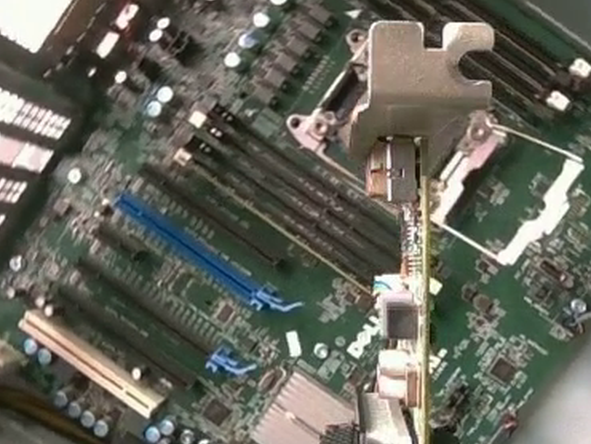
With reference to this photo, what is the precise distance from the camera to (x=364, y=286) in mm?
335

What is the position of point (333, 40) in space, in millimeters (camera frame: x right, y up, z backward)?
(21, 97, -344)

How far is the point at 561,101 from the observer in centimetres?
31.1

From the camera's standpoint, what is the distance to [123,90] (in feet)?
1.17

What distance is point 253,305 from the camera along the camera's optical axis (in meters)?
0.33

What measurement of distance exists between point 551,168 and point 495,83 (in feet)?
0.18

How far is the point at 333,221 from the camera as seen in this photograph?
33.7 centimetres

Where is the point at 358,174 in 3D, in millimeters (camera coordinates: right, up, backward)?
(34, 25, -338)

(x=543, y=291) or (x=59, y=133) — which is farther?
(x=59, y=133)

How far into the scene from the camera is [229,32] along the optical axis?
13.84 inches

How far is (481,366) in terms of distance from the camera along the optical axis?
0.33 m

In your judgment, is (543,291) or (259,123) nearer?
(543,291)

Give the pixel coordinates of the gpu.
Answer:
[406, 285]

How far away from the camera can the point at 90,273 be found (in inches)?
13.84

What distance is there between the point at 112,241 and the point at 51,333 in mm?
58

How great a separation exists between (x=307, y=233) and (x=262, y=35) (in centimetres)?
11.0

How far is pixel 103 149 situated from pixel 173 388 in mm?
137
